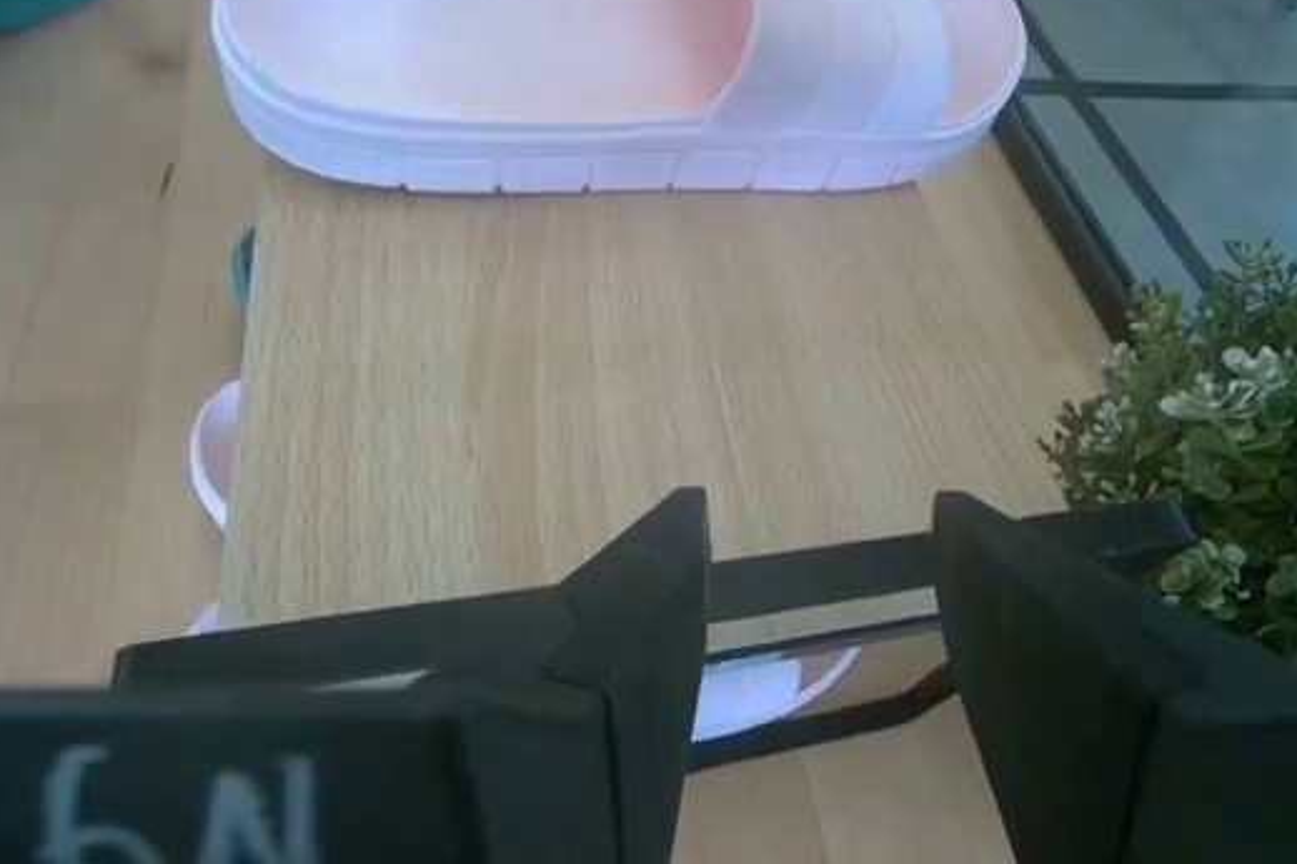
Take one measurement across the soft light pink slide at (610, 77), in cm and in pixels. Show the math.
True size ≈ 23.6 cm
Endpoints: (226, 77), (1017, 77)
Size in pixels = 1017 - 226 = 791 px
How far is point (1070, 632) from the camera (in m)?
0.071
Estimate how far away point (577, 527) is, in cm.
18.5
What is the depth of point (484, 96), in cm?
21.8
